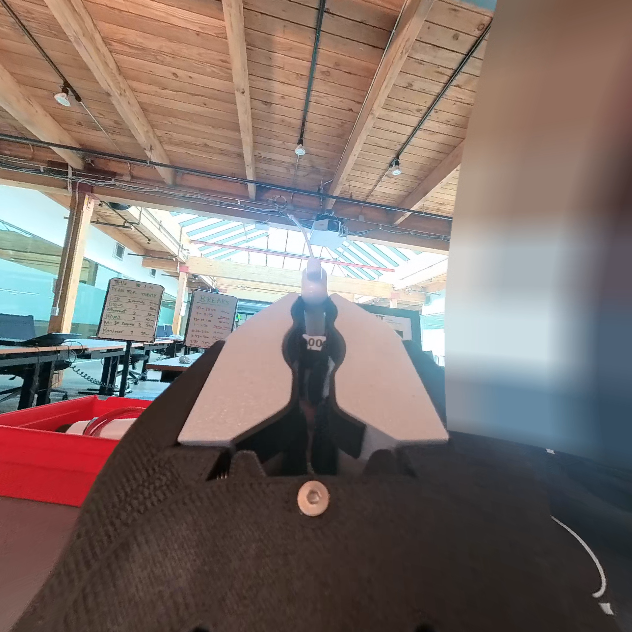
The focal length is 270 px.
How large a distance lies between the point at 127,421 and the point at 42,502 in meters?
0.143

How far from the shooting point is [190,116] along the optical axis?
10.162 feet

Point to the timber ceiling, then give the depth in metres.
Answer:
[191, 85], 2.697 metres

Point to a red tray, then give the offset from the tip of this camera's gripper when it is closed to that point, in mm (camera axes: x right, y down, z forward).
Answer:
[51, 458], offset (-375, 212, 233)

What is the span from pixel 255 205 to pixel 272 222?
370 millimetres

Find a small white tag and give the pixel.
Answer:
(314,342)

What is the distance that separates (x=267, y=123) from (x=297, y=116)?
1.270 ft

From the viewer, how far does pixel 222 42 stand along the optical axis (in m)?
2.273

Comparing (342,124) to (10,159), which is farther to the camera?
(10,159)

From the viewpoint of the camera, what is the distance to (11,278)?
14.224 ft

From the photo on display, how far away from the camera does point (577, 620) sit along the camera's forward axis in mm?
38

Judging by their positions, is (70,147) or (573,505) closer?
(573,505)

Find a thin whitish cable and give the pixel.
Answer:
[309,246]

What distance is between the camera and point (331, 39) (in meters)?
2.175

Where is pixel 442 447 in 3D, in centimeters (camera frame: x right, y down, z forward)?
(3.0, 3.1, 6.2)

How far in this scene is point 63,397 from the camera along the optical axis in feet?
10.844

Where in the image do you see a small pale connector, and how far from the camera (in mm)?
[313,285], 121 mm

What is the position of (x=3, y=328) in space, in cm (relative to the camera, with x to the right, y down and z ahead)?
(-344.7, 13.3, 292.8)

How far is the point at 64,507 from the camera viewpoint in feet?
1.221

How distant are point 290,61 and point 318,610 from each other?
3.300 meters

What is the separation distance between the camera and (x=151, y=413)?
69mm

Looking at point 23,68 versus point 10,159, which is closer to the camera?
point 23,68
